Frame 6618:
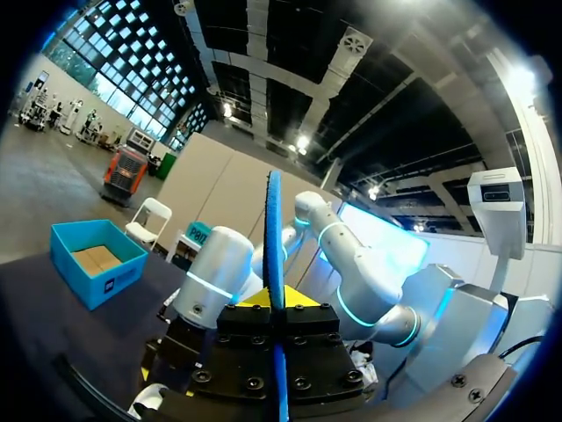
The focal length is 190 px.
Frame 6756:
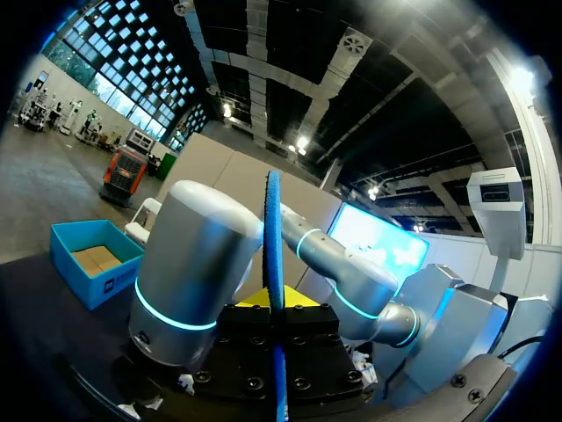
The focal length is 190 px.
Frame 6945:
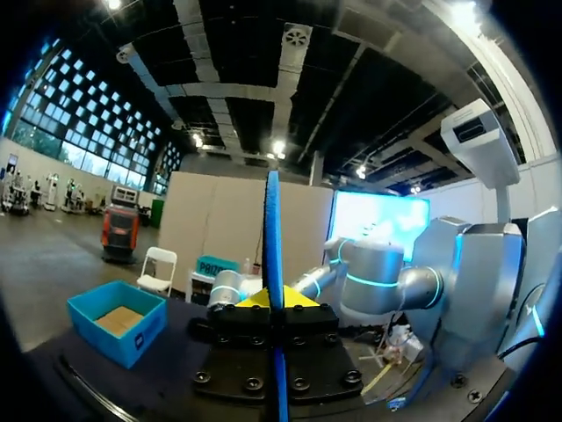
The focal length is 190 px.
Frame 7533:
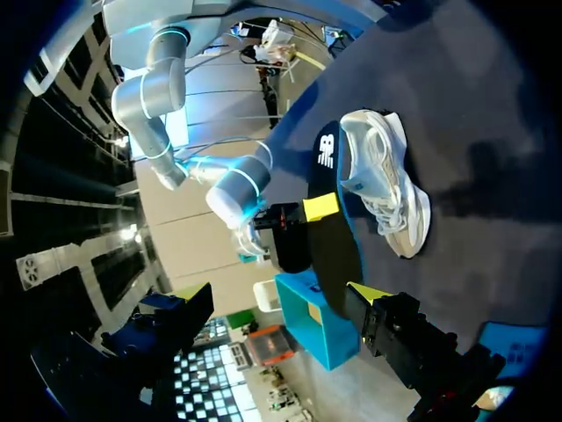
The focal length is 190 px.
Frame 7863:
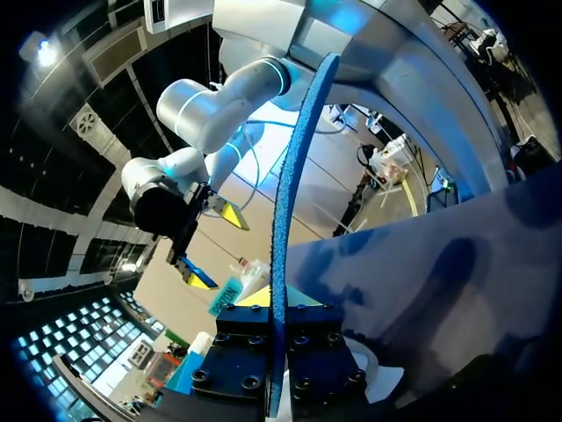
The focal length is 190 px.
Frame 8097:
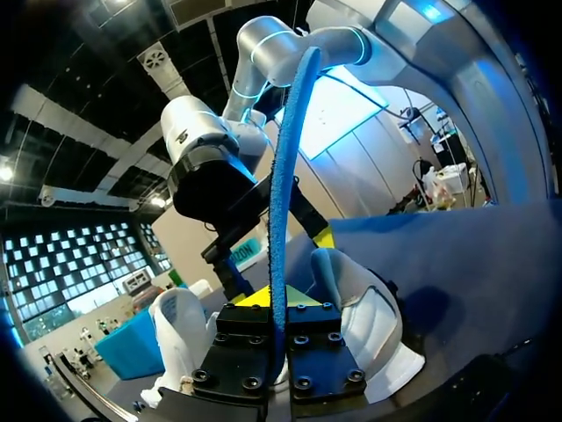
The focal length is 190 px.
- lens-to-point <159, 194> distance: 18.8 feet
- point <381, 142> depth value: 6.9 feet
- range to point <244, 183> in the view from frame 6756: 7.7 feet
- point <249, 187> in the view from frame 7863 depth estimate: 7.0 feet
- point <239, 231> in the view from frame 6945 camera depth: 7.6 feet
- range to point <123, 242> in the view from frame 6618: 2.0 feet
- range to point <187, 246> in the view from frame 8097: 7.7 feet
